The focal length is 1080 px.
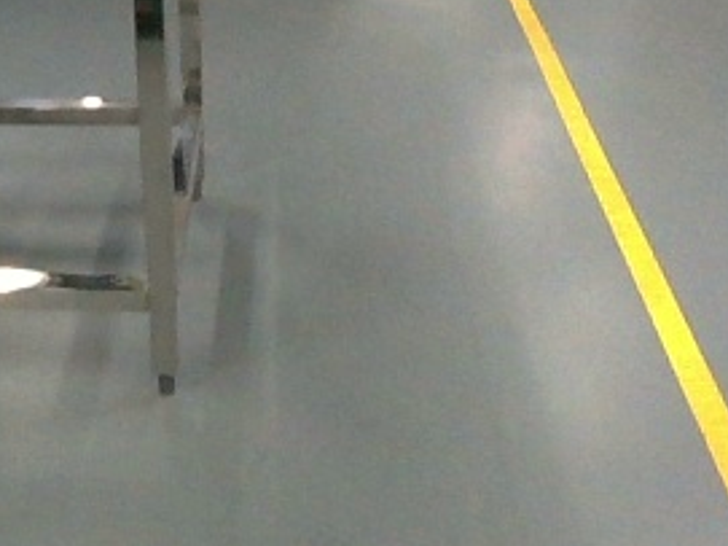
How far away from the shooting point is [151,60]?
4.263ft

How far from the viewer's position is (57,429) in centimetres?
153.1

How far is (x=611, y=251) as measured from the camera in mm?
2026

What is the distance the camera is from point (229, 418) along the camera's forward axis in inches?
62.30

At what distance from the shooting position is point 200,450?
1518 mm
